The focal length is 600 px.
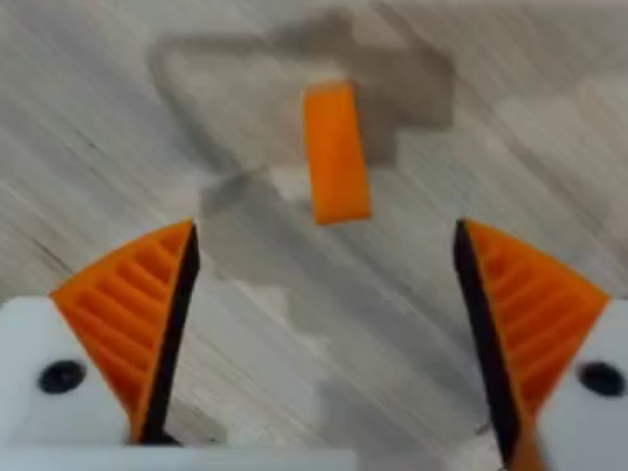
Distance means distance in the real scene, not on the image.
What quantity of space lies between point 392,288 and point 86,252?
6.22 inches

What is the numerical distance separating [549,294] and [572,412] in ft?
0.13

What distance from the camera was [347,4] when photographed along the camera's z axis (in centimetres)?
26.8

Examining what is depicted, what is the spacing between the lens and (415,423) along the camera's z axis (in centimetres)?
33.7

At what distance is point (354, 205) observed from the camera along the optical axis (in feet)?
0.68

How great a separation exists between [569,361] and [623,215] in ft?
0.56

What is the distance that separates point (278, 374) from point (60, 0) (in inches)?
8.42

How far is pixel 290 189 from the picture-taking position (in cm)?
29.6

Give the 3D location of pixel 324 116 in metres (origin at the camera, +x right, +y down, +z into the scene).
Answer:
(0.004, -0.045, 0.228)

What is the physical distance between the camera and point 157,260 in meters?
0.18

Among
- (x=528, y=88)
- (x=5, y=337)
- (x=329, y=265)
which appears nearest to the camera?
(x=5, y=337)

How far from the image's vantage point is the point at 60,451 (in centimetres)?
11.9

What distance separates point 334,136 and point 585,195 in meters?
0.14

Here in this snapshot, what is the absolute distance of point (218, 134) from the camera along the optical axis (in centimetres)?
28.9

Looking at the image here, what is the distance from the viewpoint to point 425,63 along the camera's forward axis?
0.28m

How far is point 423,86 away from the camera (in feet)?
0.91

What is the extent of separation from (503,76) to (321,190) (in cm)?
12.2

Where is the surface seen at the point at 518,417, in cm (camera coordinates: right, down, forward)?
(4.9, 4.3, 14.5)

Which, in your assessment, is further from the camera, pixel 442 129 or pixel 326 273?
pixel 326 273

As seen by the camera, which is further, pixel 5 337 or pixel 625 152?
pixel 625 152

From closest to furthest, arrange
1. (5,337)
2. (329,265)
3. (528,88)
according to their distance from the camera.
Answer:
(5,337)
(528,88)
(329,265)

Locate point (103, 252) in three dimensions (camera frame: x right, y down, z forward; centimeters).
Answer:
(-10.8, 0.8, 31.0)
